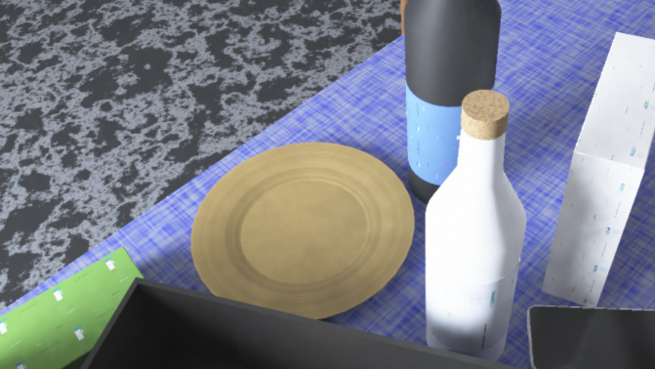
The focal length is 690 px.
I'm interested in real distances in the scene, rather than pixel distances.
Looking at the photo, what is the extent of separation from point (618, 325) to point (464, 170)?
0.944 ft

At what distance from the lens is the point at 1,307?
1864mm

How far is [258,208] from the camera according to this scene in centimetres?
78.7

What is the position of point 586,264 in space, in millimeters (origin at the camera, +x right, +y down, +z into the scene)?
(236, 73, 618)

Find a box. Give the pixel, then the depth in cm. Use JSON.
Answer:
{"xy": [47, 338], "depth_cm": 66.7}

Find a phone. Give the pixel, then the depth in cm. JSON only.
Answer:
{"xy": [611, 344], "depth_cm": 62.7}

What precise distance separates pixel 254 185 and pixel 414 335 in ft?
0.85

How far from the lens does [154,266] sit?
755 mm

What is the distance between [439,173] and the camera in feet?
2.36

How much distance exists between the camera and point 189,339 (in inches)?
25.72

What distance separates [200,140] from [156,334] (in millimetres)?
1601

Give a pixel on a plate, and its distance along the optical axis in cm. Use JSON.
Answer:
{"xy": [304, 229], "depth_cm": 75.9}

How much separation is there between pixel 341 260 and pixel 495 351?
0.620 feet

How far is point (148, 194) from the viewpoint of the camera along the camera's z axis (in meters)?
2.07

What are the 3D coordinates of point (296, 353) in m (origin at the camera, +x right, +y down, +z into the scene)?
(-0.027, 0.147, 0.602)

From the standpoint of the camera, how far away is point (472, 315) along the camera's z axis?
55.8 centimetres

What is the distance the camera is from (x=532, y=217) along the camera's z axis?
29.19 inches
